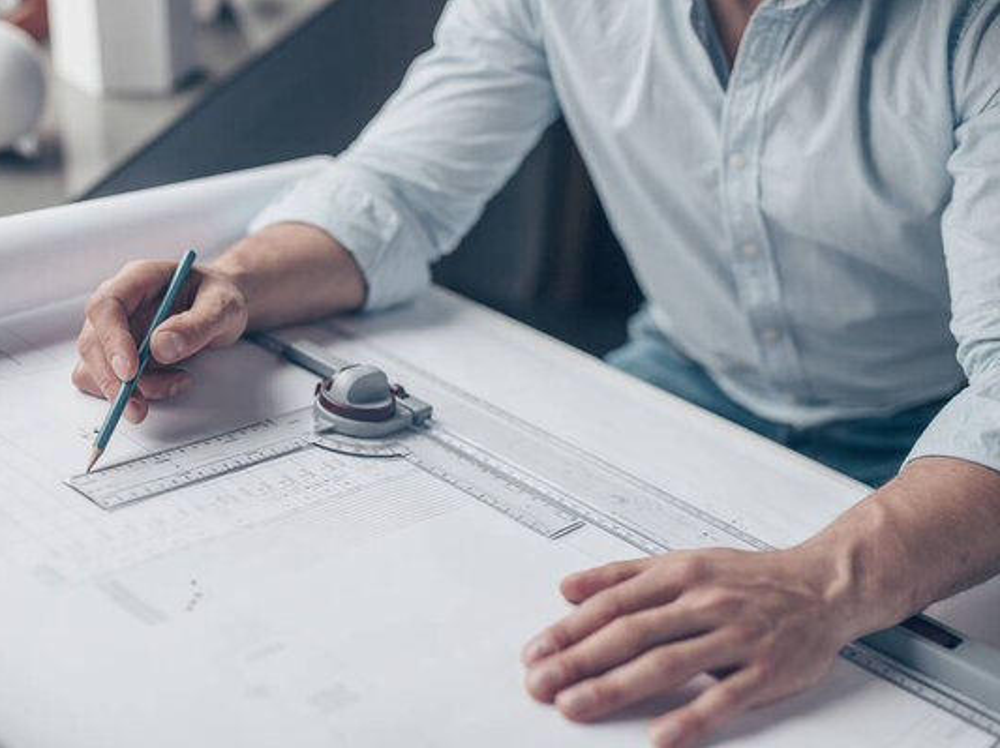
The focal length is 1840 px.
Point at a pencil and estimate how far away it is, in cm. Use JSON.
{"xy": [143, 357], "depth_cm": 111.5}
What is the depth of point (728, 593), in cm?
98.2
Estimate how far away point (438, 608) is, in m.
0.982
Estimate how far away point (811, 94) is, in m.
1.258
